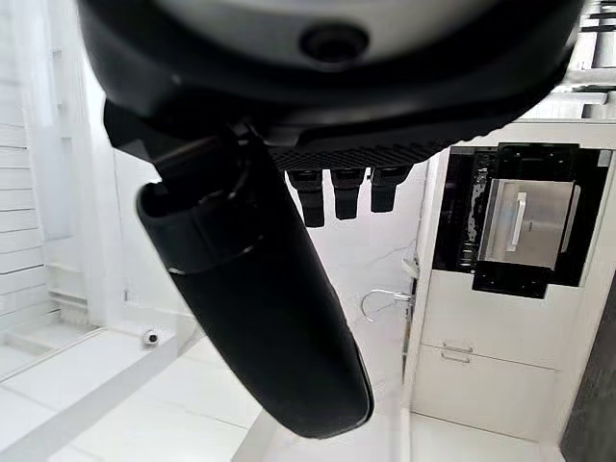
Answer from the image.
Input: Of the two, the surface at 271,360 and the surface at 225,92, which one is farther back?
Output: Measured from the camera, the farther of the surface at 271,360 and the surface at 225,92 is the surface at 271,360.
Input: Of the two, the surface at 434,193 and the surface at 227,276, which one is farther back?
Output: Measured from the camera, the farther of the surface at 434,193 and the surface at 227,276 is the surface at 434,193.
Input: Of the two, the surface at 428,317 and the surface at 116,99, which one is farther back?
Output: Measured from the camera, the farther of the surface at 428,317 and the surface at 116,99 is the surface at 428,317.
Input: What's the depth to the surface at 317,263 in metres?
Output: The estimated depth of the surface at 317,263 from the camera is 0.081 m.
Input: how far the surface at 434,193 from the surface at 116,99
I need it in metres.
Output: The surface at 434,193 and the surface at 116,99 are 1.273 m apart.
